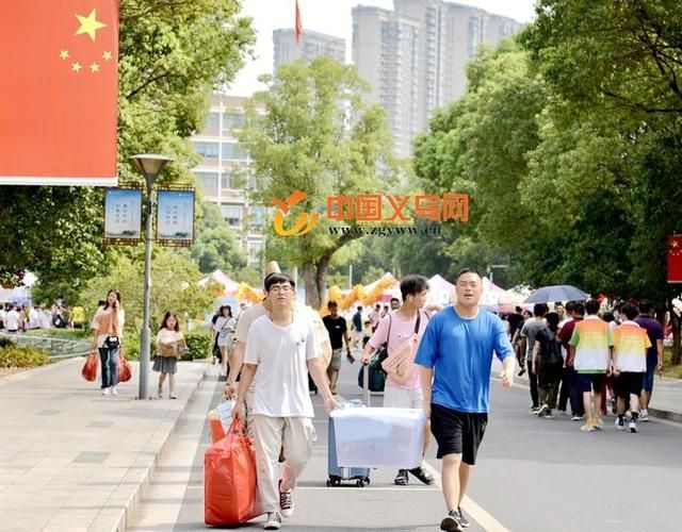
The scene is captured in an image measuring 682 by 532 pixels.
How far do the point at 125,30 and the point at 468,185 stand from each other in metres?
39.1

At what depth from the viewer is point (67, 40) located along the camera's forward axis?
25.0 ft

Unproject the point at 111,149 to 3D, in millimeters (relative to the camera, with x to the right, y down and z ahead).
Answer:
(-1148, -583, 7730)

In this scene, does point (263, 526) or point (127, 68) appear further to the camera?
point (127, 68)

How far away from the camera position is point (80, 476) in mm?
13086

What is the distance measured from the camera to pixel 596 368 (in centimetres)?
2153

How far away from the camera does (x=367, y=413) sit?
11.3m

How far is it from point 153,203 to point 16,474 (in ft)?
85.3

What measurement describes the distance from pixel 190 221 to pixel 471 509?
47.7ft

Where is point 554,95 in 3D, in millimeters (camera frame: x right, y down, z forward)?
(5288, -4233, 38281)

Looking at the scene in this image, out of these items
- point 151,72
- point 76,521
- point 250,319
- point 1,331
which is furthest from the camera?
point 1,331

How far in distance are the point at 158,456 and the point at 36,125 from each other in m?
8.21

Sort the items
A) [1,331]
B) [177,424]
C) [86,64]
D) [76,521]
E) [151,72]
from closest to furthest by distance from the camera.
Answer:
1. [86,64]
2. [76,521]
3. [177,424]
4. [151,72]
5. [1,331]

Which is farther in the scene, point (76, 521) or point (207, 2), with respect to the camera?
point (207, 2)

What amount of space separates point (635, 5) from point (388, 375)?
18873 mm

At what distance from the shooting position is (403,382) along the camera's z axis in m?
13.2

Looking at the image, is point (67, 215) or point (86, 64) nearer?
point (86, 64)

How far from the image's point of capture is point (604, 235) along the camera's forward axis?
44438 mm

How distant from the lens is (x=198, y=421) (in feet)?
71.7

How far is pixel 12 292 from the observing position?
7700cm

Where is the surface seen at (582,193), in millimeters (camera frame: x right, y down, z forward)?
(7023, -2124, 45000)

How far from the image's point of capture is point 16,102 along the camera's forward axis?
7559 millimetres

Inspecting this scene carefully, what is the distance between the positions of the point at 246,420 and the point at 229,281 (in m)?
60.7
